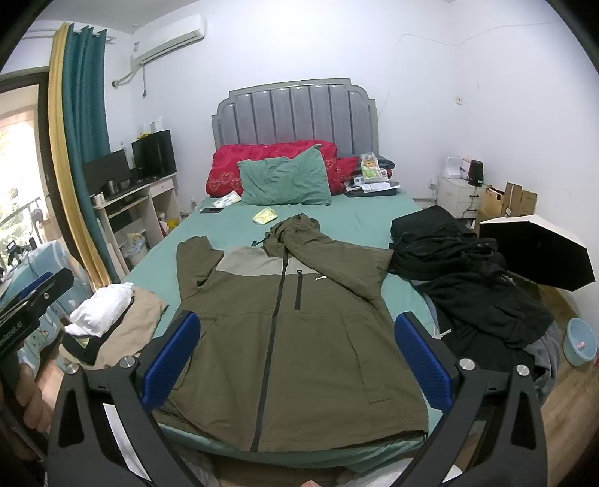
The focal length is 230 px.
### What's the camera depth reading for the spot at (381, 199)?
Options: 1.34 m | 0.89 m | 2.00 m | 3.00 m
1.34 m

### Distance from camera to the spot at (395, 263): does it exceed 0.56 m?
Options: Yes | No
Yes

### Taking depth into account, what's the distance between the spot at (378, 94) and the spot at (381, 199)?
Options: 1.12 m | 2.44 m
1.12 m

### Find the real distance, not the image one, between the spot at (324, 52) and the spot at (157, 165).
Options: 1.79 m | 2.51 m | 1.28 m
1.79 m

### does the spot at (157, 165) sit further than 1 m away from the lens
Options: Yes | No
Yes

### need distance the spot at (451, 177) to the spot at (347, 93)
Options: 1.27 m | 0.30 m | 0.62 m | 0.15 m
1.27 m

